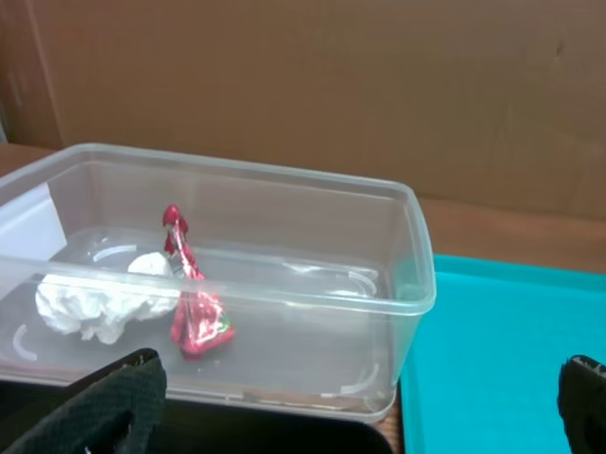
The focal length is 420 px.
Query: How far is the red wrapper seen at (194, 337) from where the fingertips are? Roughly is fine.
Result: About 24 centimeters.
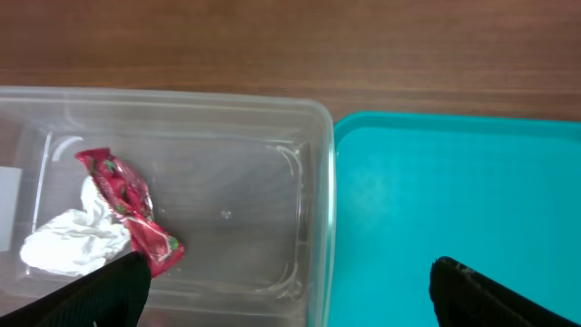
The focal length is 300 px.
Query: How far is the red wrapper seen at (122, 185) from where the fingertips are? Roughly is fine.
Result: About 24 centimeters.
